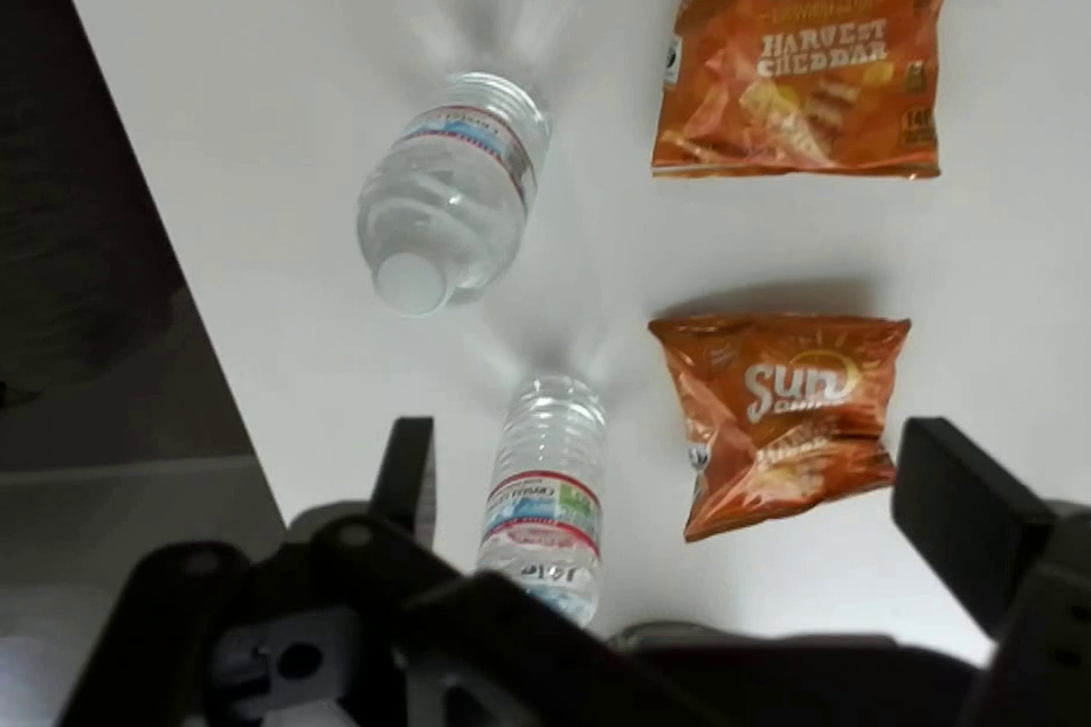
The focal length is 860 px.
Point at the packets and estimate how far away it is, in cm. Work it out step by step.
Pixel: (794, 409)
Edge pixels: (687, 429), (890, 395)
Span in the image = √((890 − 687)² + (429 − 395)²) = 206 px
Real span ≈ 11.3 cm
Distance from the camera = focal length × real span / span in the image = 860 × 11.3 / 206 = 47.2 cm
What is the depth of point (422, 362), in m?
0.537
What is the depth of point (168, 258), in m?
1.058
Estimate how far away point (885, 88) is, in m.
0.389
